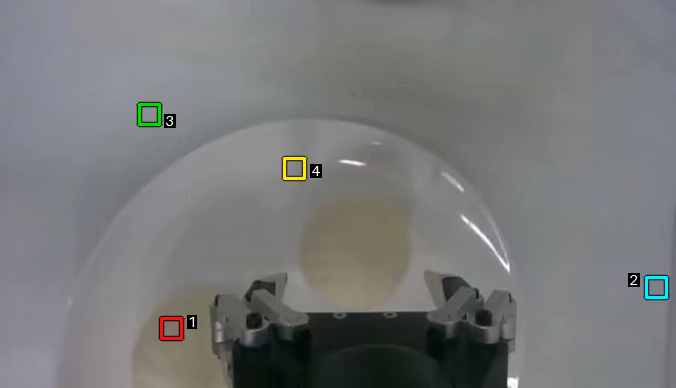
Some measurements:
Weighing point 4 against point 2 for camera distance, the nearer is point 4.
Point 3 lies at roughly 9.1 inches from the camera.
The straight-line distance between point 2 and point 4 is 13.8 inches.
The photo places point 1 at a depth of 9.0 inches.
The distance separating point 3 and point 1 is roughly 5.6 inches.
